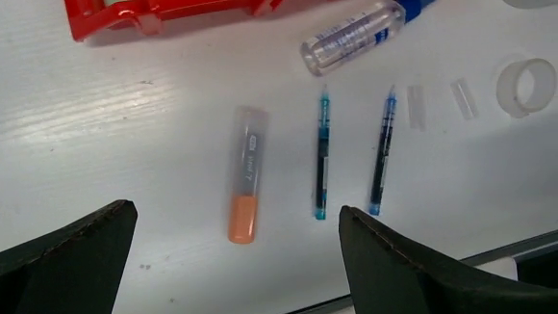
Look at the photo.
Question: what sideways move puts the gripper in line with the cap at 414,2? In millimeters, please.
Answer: Right: 143 millimeters.

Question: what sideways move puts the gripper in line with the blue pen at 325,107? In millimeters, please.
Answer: Right: 72 millimeters.

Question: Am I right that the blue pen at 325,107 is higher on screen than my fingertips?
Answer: Yes.

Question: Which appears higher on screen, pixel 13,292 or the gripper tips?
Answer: The gripper tips.

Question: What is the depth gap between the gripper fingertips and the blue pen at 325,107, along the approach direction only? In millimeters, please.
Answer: 178 millimeters.

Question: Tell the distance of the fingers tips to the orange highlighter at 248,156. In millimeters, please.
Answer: 177 millimeters.

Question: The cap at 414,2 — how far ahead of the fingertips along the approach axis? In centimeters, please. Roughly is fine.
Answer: 23 centimeters.

